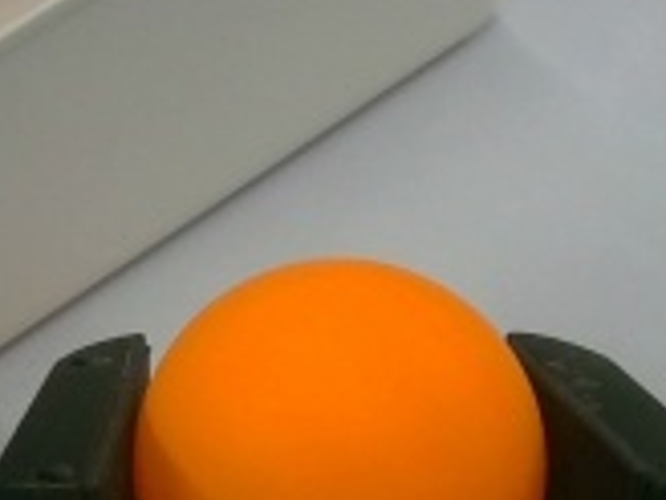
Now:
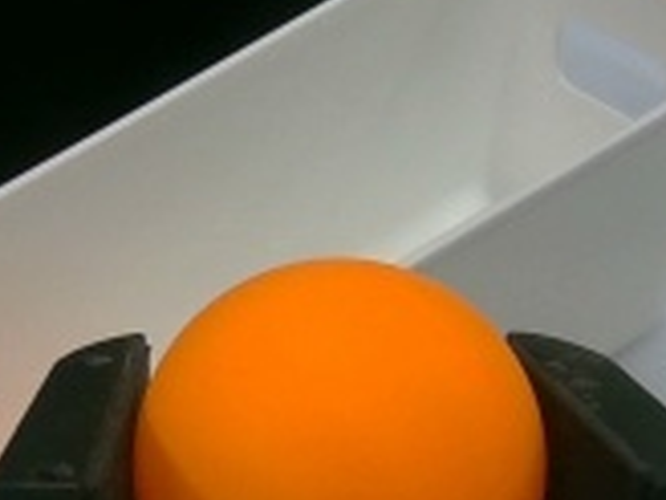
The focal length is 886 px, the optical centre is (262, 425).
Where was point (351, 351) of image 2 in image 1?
moved
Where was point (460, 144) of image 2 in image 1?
out of view
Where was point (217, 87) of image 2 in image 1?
out of view
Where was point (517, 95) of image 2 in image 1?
out of view
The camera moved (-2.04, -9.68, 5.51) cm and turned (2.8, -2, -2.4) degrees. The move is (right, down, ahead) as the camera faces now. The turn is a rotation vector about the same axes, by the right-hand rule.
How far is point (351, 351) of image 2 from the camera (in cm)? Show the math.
In image 1: it moved, so can't triangulate
Estimated depth ≈ 8.6 cm
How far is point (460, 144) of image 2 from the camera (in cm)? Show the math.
In image 1: out of view, so can't triangulate
Estimated depth ≈ 30.5 cm
